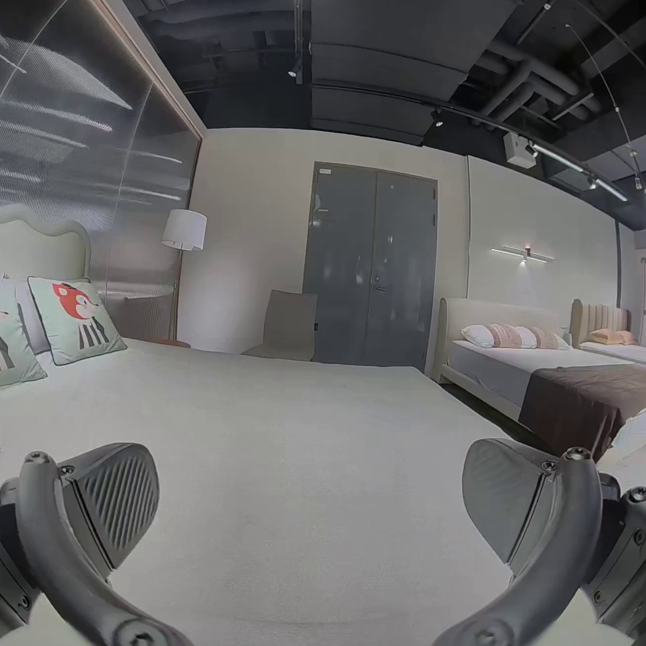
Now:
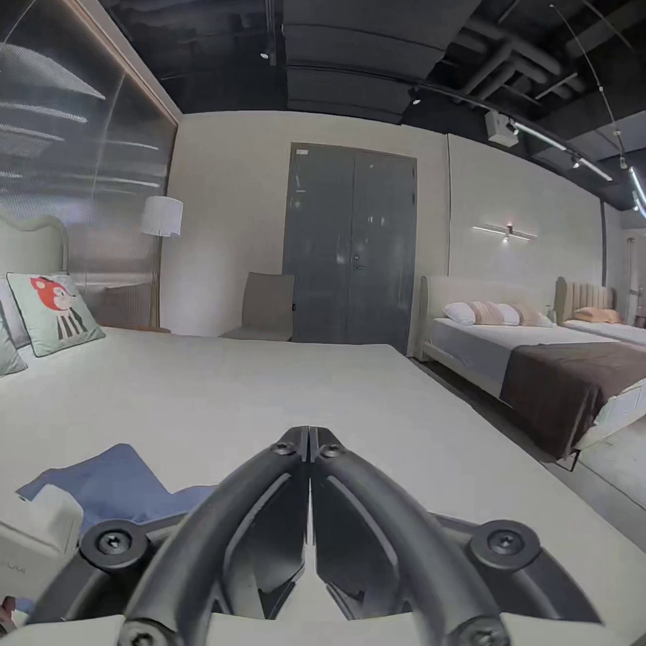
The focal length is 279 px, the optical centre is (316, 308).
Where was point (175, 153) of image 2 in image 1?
[198, 167]
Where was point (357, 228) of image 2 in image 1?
[378, 249]
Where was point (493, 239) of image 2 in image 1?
[512, 262]
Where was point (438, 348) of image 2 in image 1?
[457, 370]
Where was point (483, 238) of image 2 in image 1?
[501, 260]
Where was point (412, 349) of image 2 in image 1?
[429, 371]
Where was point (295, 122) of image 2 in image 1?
[319, 141]
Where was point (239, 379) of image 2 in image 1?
[272, 399]
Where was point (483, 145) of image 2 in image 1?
[502, 167]
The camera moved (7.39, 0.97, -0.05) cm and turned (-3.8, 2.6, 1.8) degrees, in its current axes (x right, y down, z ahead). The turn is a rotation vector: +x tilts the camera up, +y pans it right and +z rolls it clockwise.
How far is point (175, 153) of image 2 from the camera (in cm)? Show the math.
In image 1: (198, 167)
Lens distortion: too large to triangulate
Depth by eye: about 262.7 cm
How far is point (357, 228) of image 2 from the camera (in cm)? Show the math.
In image 1: (378, 249)
Lens distortion: small
Corrected for the turn = (378, 249) rotated by (3.8, -2.6, -1.8) degrees = (364, 228)
Shift in x = 364 - 357 = 7 px, too small to triangulate
Depth by eye: about 290.5 cm
